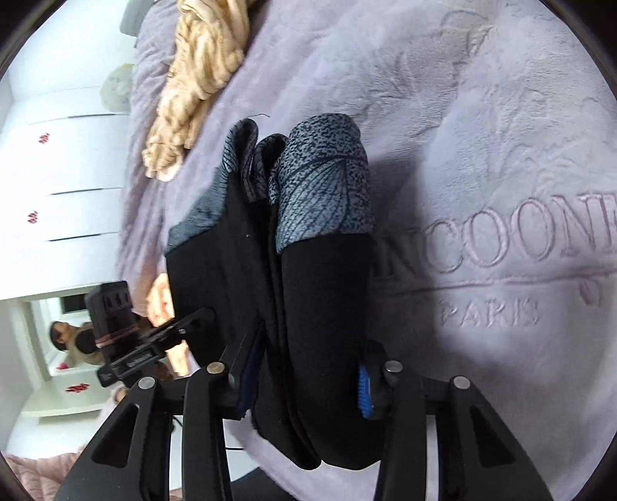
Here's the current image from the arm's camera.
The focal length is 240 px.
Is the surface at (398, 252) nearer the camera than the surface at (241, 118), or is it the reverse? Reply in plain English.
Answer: The surface at (398, 252) sits closer.
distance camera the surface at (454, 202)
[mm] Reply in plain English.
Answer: Around 93 mm.
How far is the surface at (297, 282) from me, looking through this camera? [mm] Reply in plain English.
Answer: 87 mm, roughly.
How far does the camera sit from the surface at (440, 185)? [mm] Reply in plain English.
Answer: Roughly 97 mm from the viewpoint.
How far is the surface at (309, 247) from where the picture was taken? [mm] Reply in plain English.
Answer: I'd estimate 85 mm.
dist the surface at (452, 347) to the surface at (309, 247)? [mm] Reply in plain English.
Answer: Roughly 90 mm in a straight line.
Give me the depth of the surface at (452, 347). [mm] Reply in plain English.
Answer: It's roughly 98 mm from the lens.
